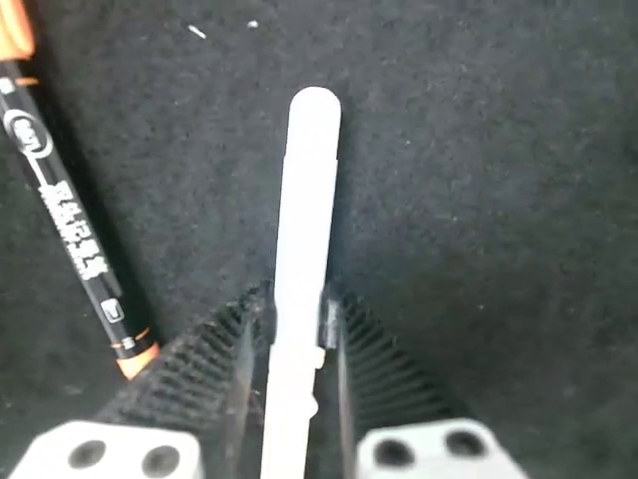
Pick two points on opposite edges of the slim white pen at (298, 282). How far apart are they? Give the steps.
Actual size: about 1.4 cm
Endpoints: (274, 281), (324, 285)
Apparent size = sqrt((324 - 274)^2 + (285 - 281)^2) = 50 px
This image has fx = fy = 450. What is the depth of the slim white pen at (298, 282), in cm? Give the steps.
Depth = focal length * actual size / apparent size = 450 * 1.4 / 50 = 12.6 cm
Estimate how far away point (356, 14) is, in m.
0.106
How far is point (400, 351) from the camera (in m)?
0.104
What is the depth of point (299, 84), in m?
0.112
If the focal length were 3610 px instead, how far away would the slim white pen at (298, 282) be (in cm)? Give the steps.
Depth = focal length * actual size / apparent size = 3610 * 1.4 / 50 = 101.1 cm
